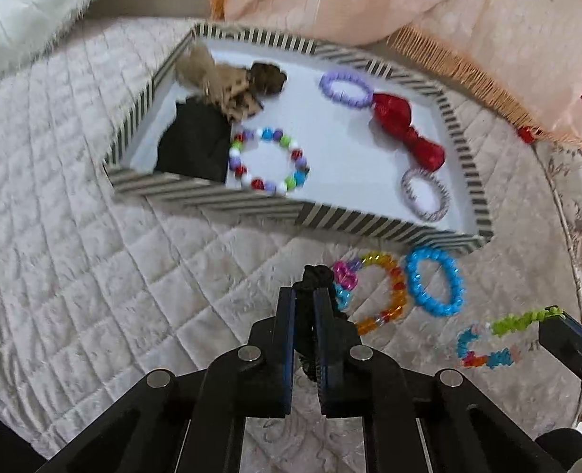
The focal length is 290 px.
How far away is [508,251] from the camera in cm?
27.0

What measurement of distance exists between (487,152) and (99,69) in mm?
535

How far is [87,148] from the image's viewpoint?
0.690ft

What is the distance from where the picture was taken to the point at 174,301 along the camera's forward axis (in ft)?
0.579

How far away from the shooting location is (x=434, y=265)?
0.235 meters

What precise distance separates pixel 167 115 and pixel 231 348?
207 millimetres

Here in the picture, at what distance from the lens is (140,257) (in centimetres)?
18.3

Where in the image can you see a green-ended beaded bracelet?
[501,337]

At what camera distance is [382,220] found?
0.200 m

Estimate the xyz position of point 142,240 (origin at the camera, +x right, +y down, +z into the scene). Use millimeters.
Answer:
(-105, 3, 189)

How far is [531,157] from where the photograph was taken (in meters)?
0.420

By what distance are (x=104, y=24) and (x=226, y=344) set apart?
50.6 cm

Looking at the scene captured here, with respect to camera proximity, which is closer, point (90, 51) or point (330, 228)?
point (330, 228)

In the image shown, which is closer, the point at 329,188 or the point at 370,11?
the point at 329,188

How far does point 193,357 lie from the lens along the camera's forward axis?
163mm

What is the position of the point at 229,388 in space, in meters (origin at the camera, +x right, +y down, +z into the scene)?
(-0.016, 0.038, 0.065)

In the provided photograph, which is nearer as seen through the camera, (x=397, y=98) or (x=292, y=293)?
(x=292, y=293)

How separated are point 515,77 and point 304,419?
59.5 cm
